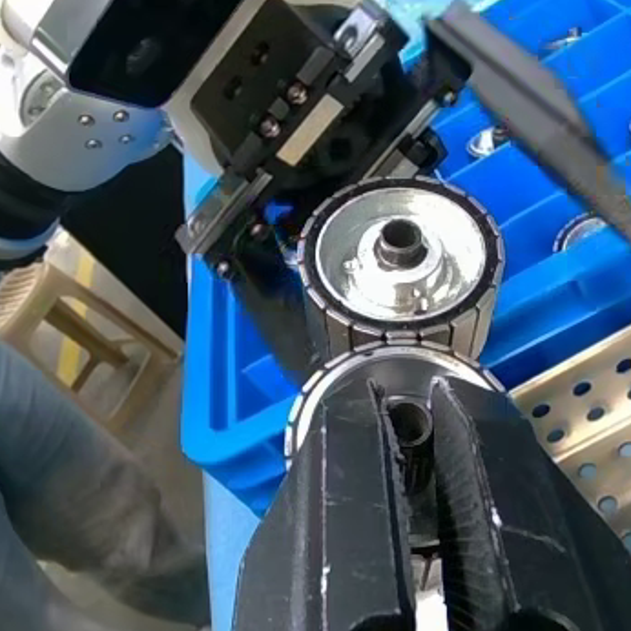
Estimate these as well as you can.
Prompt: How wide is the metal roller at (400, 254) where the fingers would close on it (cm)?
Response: 3.2 cm

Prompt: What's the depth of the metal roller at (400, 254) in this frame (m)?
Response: 0.111 m

